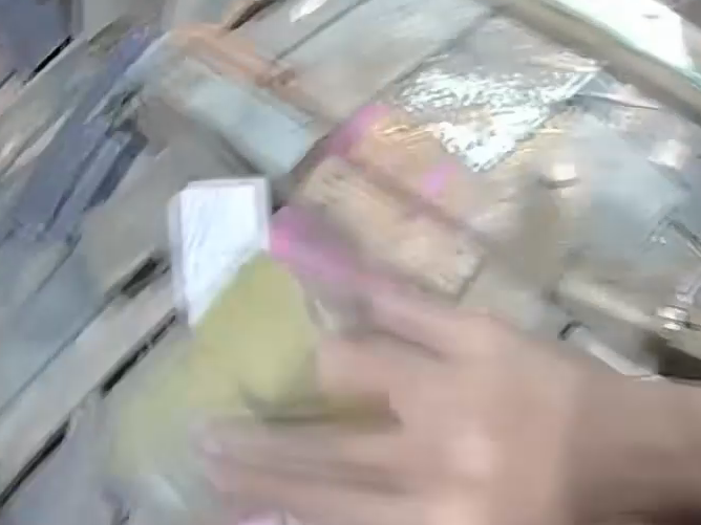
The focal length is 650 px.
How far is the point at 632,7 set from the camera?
81.6 cm

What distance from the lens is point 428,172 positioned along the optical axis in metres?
0.809

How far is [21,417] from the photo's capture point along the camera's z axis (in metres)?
0.814

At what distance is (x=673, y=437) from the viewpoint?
0.189 metres

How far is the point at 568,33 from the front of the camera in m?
0.849

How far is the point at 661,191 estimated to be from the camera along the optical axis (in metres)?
0.761

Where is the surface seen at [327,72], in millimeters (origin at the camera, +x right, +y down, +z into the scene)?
(-41, -261, 885)

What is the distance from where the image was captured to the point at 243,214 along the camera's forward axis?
23.6 centimetres

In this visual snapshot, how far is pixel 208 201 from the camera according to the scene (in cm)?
24.0

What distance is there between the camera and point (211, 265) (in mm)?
234
